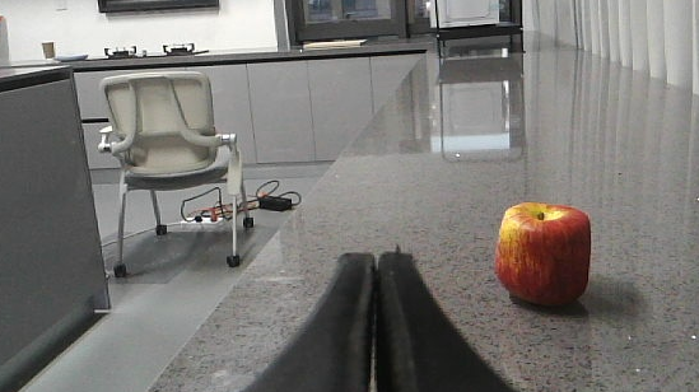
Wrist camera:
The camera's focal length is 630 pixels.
Operator: Is the apple's pixel x-coordinate greater than half the image width?
Robot: yes
Operator: To look directly at the apple, should a person facing the camera head-on turn right or left?
Robot: left
